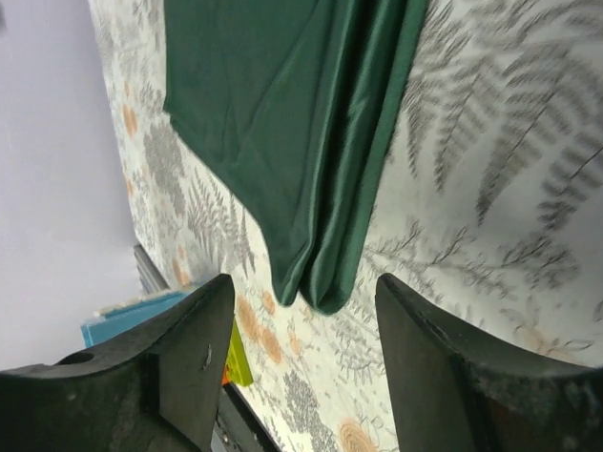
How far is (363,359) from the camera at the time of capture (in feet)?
0.698

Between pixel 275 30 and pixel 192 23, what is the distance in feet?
0.377

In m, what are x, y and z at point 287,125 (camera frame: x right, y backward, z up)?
(-0.007, -0.213, 0.052)

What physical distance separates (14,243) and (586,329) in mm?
794

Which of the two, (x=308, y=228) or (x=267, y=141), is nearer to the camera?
(x=308, y=228)

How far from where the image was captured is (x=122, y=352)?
0.077 meters

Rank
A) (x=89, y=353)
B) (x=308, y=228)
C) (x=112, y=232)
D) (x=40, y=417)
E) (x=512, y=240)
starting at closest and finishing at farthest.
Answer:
1. (x=40, y=417)
2. (x=89, y=353)
3. (x=512, y=240)
4. (x=308, y=228)
5. (x=112, y=232)

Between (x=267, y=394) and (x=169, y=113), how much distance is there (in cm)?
26.3

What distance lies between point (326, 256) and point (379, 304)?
5.7 cm

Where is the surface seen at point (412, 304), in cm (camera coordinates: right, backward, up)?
(2.9, -10.7, -2.1)

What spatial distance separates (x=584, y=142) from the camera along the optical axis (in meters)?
0.103

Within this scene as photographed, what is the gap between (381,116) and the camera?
6.16 inches

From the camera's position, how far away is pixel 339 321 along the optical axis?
0.225m

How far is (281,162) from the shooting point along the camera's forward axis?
8.96 inches

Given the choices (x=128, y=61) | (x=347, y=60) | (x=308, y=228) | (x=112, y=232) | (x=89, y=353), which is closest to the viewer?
(x=89, y=353)

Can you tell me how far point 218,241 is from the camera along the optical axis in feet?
1.201

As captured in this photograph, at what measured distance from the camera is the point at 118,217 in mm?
764

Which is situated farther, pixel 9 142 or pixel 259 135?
pixel 9 142

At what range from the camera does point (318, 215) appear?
19.5 cm

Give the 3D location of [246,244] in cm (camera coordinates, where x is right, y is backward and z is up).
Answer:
(-4.1, -31.0, -1.4)

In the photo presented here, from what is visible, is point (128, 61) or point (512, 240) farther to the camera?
point (128, 61)

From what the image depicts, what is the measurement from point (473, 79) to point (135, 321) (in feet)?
1.036

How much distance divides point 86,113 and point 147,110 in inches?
11.13
